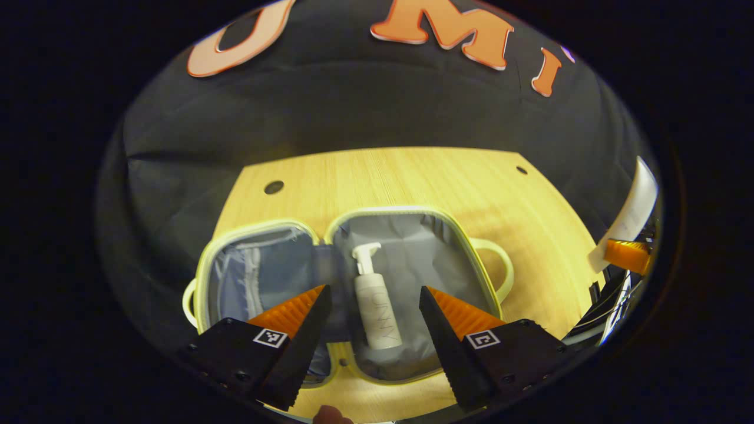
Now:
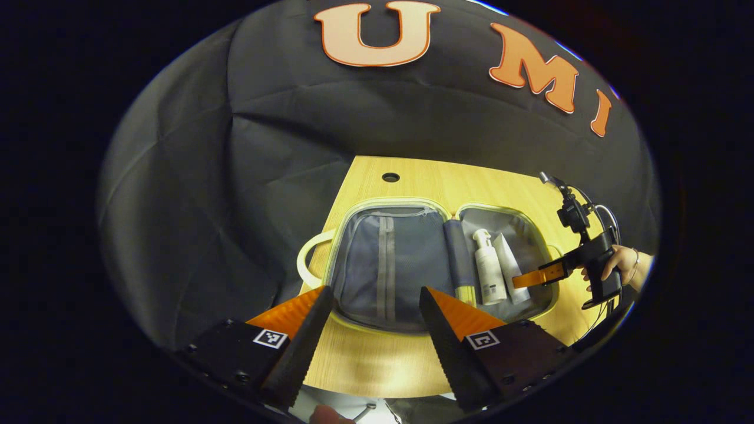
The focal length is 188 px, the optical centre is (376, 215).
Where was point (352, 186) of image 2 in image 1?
[233, 209]
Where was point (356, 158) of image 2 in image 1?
[243, 170]
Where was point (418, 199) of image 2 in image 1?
[282, 221]
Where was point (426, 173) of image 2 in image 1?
[317, 172]
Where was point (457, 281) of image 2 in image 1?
[328, 337]
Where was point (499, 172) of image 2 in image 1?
[416, 152]
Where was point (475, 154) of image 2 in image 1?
[377, 137]
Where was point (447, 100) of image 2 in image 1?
[319, 78]
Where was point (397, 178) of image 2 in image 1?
[281, 186]
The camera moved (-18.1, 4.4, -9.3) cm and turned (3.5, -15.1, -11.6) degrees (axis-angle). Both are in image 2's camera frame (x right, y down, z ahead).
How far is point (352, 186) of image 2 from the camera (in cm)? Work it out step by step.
Same point in image 1: (233, 209)
Lens distortion: too large to triangulate
Depth ≈ 58.6 cm
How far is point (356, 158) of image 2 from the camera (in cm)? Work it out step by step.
Same point in image 1: (243, 170)
Lens distortion: too large to triangulate
Depth ≈ 71.5 cm
